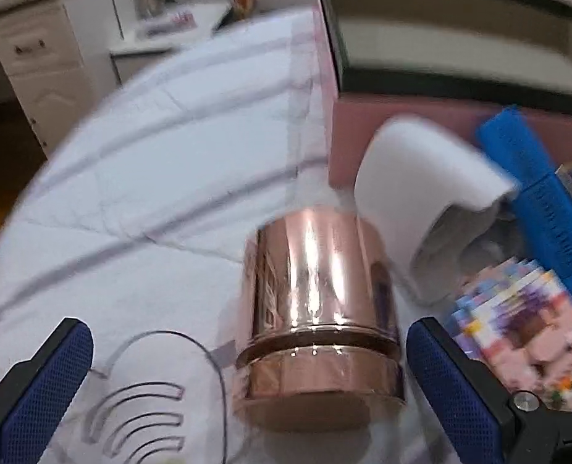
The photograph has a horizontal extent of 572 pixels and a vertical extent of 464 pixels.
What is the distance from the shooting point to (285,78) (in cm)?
22.9

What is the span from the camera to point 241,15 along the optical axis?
1.064 metres

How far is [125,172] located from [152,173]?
1.5 cm

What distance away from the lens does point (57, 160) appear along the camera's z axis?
0.181 m

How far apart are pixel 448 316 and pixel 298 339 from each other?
0.057 metres

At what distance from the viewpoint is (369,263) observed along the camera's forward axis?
100 mm

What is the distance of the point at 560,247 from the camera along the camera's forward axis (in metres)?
0.110

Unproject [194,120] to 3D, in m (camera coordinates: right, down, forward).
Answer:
(-0.049, -0.062, 0.198)

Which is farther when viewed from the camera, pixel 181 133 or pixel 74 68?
pixel 74 68

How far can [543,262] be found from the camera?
114mm

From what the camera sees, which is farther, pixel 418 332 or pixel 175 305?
pixel 175 305

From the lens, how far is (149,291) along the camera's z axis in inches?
5.10

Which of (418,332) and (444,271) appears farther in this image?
(444,271)

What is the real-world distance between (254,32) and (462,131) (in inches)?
8.41

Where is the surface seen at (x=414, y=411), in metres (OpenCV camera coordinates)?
(0.040, 0.055, 0.103)

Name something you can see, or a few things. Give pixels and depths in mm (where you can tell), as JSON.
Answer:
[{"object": "rose-gold metal canister", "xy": [317, 318], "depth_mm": 85}, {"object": "white roll", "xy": [435, 200], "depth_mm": 108}, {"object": "clear heart-shaped plate", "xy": [157, 416]}]

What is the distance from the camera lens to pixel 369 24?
0.287 metres

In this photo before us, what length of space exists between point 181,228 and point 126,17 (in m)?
1.181
